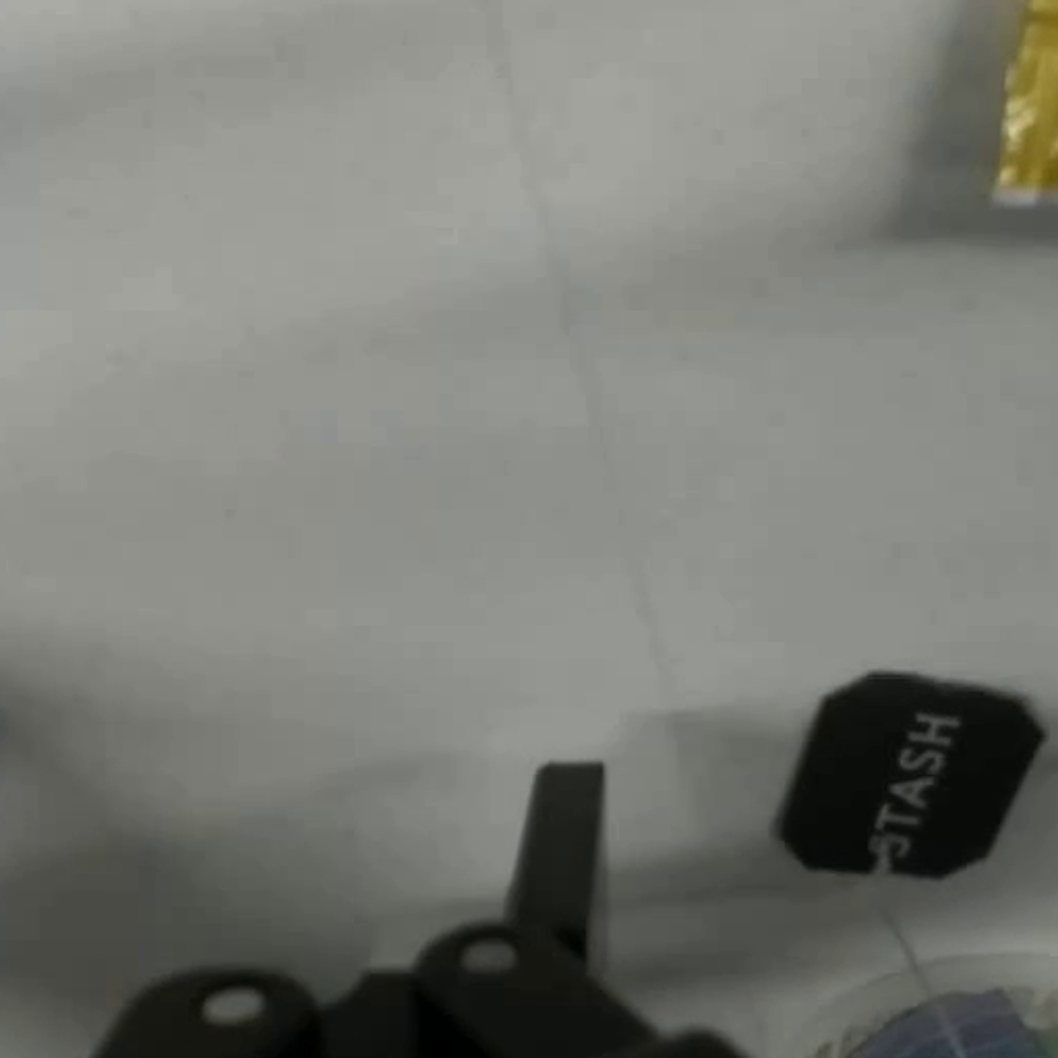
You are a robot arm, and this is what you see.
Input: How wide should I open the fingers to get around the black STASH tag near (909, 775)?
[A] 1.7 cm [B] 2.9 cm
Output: B
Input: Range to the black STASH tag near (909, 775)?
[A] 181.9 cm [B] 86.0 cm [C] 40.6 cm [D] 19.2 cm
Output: D
